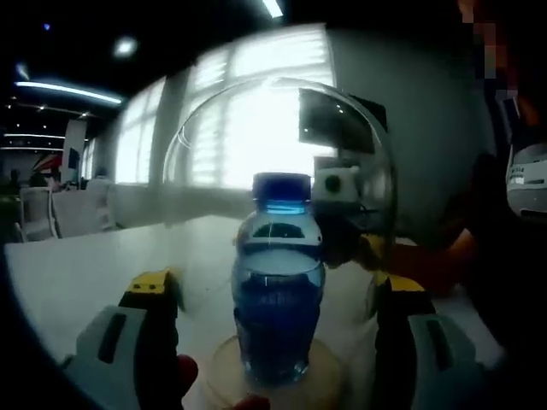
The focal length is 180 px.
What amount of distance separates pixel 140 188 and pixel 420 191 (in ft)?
10.758

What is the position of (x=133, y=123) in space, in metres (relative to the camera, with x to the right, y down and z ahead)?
(-2.703, -1.410, 2.364)

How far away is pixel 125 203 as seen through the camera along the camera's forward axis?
7.664 ft

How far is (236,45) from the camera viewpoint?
1.633 metres

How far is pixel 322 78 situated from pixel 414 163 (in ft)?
3.457

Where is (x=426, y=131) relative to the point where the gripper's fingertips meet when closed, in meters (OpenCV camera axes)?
(1.149, -0.573, 0.849)

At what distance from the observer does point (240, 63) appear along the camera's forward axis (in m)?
1.610

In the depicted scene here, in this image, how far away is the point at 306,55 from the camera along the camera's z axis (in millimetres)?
1354

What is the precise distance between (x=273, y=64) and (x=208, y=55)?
111.4cm

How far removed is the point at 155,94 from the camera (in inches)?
84.40

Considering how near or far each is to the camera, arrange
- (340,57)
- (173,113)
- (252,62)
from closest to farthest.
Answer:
1. (340,57)
2. (252,62)
3. (173,113)

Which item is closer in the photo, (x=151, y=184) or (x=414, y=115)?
(x=414, y=115)

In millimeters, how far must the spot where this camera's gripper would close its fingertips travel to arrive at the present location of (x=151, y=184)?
2576

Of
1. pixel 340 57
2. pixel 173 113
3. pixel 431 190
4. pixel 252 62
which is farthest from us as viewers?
pixel 173 113

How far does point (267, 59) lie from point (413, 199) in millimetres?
1894

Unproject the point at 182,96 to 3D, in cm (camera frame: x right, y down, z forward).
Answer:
(-127.1, -135.5, 189.0)

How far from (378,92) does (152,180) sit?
2.749 m

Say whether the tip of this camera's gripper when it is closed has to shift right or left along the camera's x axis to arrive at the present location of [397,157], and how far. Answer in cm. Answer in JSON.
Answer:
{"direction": "right", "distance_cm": 88.6}

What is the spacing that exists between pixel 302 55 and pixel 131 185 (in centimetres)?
304.3

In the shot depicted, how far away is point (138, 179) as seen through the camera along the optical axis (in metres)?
2.195

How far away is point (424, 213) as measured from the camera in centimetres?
100.6

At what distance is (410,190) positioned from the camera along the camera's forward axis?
106.0 centimetres

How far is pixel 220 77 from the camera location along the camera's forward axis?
5.575ft

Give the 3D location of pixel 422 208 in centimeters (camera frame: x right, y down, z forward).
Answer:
(106.4, 7.5, 101.4)

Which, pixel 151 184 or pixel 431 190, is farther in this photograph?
pixel 151 184

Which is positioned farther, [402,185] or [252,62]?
[252,62]
